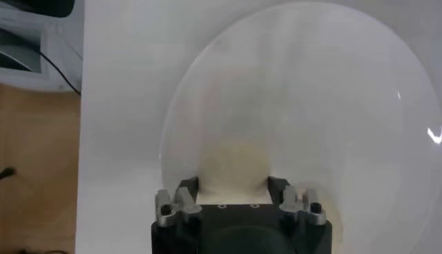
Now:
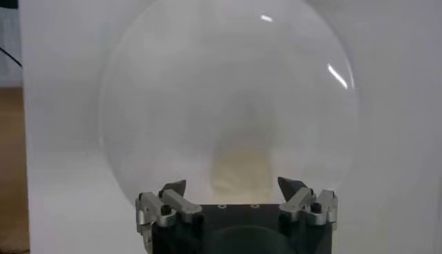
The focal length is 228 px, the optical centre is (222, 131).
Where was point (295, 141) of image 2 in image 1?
[368, 183]
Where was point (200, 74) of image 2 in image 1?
[269, 104]
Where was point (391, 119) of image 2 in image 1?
out of view
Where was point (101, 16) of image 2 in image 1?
[166, 37]
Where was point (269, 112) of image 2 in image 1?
[341, 149]
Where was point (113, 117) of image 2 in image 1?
[174, 150]
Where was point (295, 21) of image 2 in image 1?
[380, 47]
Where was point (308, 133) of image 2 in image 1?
[383, 174]
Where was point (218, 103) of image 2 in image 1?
[286, 137]
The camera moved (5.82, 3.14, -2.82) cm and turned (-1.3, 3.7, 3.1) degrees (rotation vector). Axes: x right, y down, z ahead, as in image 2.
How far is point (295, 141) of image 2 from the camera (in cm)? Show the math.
In image 1: (368, 183)
Lens distortion: small
With the camera's turn undone = (368, 183) rotated by (1.3, -3.7, -3.1) degrees = (350, 168)
Shift in x = 350 - 295 = 55 px
Pixels from centre = 350 - 222 = 128 px
Depth = (focal length * move right - pixels from centre * move ahead) / shift = (228 * 5.82 - 128 * (-2.82)) / 55 = (1326.96 - (-360.96)) / 55 = 1687.92 / 55 = 30.7 cm
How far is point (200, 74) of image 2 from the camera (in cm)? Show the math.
In image 1: (269, 104)
Lens distortion: small
With the camera's turn undone = (269, 104) rotated by (1.3, -3.7, -3.1) degrees = (252, 97)
Shift in x = 252 - 200 = 52 px
Pixels from centre = 252 - 222 = 30 px
Depth = (focal length * move right - pixels from centre * move ahead) / shift = (228 * 5.82 - 30 * (-2.82)) / 52 = (1326.96 - (-84.6)) / 52 = 1411.56 / 52 = 27.1 cm
